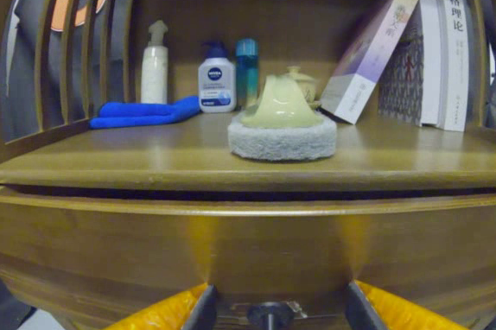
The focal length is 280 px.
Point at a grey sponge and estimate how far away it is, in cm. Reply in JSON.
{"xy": [263, 144], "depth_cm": 16.4}
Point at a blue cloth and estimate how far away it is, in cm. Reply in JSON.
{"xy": [121, 114], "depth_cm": 32.3}
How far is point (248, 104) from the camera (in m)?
0.442
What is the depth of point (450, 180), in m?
0.151
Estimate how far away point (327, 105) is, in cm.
36.5
